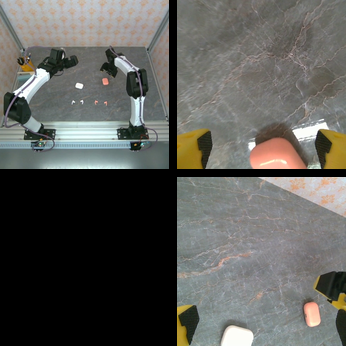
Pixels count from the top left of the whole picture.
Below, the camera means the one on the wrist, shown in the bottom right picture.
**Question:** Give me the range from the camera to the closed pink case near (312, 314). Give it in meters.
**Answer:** 0.364 m.

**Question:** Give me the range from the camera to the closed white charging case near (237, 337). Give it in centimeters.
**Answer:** 26.5 cm.

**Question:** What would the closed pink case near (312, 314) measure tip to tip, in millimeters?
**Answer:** 59 mm.

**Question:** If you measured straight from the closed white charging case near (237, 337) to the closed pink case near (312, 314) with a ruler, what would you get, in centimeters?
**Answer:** 20.0 cm.

